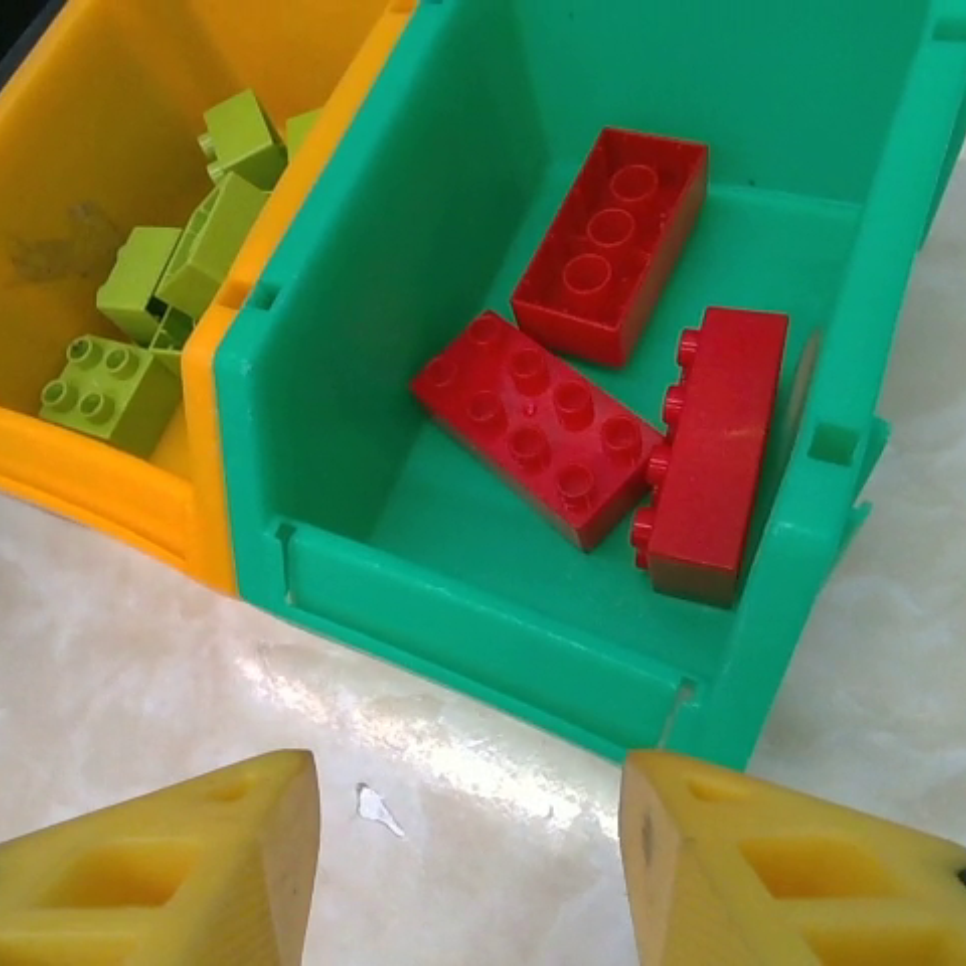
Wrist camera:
The lime green lego at (113, 393) is not as close as the red lego at (588, 292) to which side edge of the photo, left or right?
right
Looking at this photo, which side of the lime green lego at (113, 393) holds the red lego at (588, 292), left or right?
right
